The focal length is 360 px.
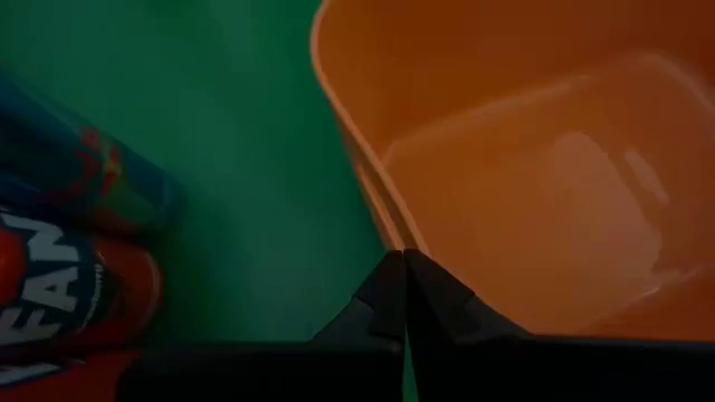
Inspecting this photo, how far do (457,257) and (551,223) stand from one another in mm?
63

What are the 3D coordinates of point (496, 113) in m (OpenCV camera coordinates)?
(0.092, -0.061, 0.244)

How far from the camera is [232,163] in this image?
9.82 inches

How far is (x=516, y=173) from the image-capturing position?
23.6 centimetres

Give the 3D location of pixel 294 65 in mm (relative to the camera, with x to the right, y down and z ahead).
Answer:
(-50, -104, 272)

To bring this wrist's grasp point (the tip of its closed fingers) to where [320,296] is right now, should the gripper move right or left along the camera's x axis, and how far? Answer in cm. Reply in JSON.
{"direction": "left", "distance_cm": 3.5}

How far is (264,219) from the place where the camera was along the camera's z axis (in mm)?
237

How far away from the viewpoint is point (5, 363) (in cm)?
14.5

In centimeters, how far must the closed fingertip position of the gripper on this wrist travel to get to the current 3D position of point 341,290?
12.0

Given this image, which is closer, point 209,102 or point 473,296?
point 473,296

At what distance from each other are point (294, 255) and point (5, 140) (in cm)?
14.4

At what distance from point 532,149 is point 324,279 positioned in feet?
0.526

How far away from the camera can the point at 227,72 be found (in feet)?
0.893

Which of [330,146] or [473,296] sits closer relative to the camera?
[473,296]

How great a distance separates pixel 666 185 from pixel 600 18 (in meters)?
0.113

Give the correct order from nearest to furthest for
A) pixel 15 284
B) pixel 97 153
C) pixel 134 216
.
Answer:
pixel 15 284
pixel 97 153
pixel 134 216

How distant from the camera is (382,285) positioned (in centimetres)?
8.0

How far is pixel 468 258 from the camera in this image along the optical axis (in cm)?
22.3

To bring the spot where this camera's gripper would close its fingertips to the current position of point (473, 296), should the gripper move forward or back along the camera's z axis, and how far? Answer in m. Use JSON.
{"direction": "back", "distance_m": 0.035}

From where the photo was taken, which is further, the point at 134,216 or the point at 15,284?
the point at 134,216

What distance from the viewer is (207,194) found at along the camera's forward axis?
0.243m

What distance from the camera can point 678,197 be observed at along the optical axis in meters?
0.227

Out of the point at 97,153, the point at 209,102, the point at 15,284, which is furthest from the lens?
the point at 209,102

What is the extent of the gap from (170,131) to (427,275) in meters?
0.241

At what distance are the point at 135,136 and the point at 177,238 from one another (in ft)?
0.280

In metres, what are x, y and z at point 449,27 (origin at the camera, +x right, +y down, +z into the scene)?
(0.046, -0.092, 0.188)

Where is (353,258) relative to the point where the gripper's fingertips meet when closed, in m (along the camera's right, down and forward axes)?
(-0.015, 0.016, 0.118)
